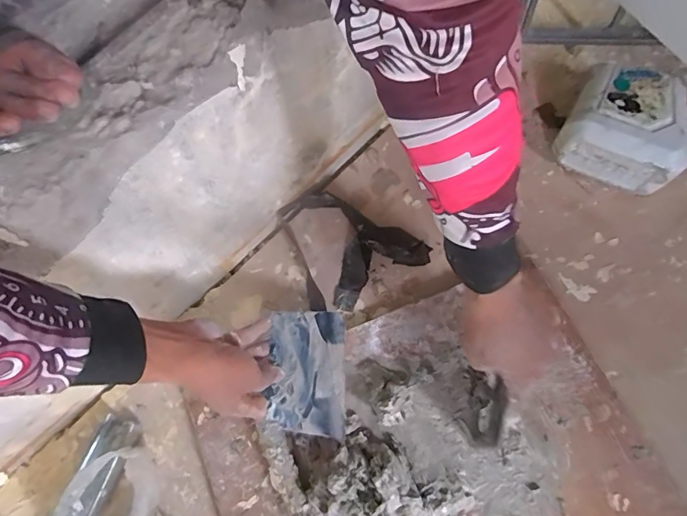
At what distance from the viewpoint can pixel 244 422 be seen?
542 millimetres

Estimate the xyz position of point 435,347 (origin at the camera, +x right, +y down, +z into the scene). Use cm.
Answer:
(11.6, 11.3, 55.9)

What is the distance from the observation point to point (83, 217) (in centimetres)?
39.5

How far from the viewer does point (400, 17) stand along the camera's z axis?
248 millimetres

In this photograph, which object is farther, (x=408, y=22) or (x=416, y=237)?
(x=416, y=237)

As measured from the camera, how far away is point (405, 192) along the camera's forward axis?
0.656 metres

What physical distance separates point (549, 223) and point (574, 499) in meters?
0.348

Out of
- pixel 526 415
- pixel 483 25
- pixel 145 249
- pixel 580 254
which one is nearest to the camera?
pixel 483 25

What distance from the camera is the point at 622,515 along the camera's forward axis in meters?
0.493

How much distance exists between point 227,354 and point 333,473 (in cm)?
19.1

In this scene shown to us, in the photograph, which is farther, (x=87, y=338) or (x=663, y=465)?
(x=663, y=465)

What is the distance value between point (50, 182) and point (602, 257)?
0.659 metres

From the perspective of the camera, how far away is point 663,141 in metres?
0.563

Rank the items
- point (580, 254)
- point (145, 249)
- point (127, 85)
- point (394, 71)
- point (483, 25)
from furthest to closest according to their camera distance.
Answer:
point (580, 254)
point (145, 249)
point (127, 85)
point (394, 71)
point (483, 25)

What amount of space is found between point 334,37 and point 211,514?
22.28 inches

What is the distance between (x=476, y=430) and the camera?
524 millimetres

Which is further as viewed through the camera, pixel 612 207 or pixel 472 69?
pixel 612 207

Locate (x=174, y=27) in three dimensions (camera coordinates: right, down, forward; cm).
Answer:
(-16.1, -21.9, 42.0)

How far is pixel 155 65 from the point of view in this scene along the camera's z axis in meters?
0.412

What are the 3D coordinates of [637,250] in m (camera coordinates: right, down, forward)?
(0.412, -0.010, 0.616)

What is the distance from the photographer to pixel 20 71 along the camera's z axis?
36.3 cm

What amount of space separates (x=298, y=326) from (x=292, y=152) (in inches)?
8.53

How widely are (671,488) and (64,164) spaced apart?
2.378 feet
